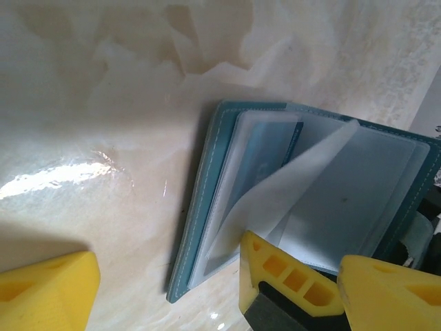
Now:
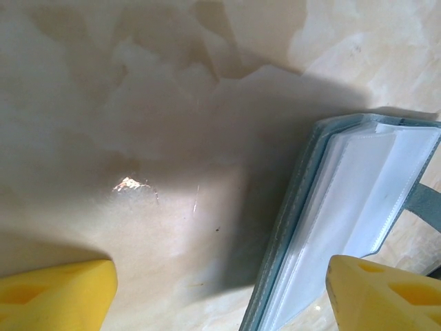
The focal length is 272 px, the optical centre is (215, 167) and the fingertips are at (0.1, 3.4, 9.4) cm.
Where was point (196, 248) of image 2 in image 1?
[165, 229]
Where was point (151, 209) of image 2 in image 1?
[127, 196]
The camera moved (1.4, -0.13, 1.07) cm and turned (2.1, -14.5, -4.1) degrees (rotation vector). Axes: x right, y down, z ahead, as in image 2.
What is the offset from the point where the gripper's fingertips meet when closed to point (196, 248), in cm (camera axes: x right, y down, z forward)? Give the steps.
Match in image 1: (165, 229)
Lens distortion: small
Without the rotation = (165, 229) rotated by (-2.1, 14.5, 4.1) degrees = (230, 237)
Parallax in x = 230 - 196 = 34 px
Pixels from centre = 230 - 215 = 15 px
Depth = (focal length * move right - pixels from centre * move ahead) / parallax = (272 * 1.4 - 15 * 1.07) / 34 = (380.8 - 16.05) / 34 = 364.75 / 34 = 10.7 cm
Right of the camera = (x - centre x) * depth / focal length = (196 - 215) * 10.7 / 272 = -0.7 cm
Down from the camera = (y - centre y) * depth / focal length = (248 - 167) * 10.7 / 272 = 3.2 cm
Offset = (right, down, depth) - fingertips = (-0.7, 3.2, 10.7) - (0.1, 3.4, 9.4) = (-0.8, -0.2, 1.3) cm
Between the fingers? maybe
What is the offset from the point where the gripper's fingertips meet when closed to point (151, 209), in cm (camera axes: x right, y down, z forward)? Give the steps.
Match in image 1: (127, 196)
Lens distortion: small
Without the rotation = (127, 196) rotated by (-2.1, 14.5, 4.1) degrees = (196, 201)
Parallax in x = 196 - 151 = 45 px
Pixels from centre = 196 - 215 = -19 px
Depth = (focal length * move right - pixels from centre * move ahead) / parallax = (272 * 1.4 - (-19) * 1.07) / 45 = (380.8 - (-20.33)) / 45 = 401.13 / 45 = 8.9 cm
Right of the camera = (x - centre x) * depth / focal length = (151 - 215) * 8.9 / 272 = -2.1 cm
Down from the camera = (y - centre y) * depth / focal length = (209 - 167) * 8.9 / 272 = 1.4 cm
Offset = (right, down, depth) - fingertips = (-2.1, 1.4, 8.9) - (0.1, 3.4, 9.4) = (-2.2, -2.0, -0.5) cm
Between the fingers? no
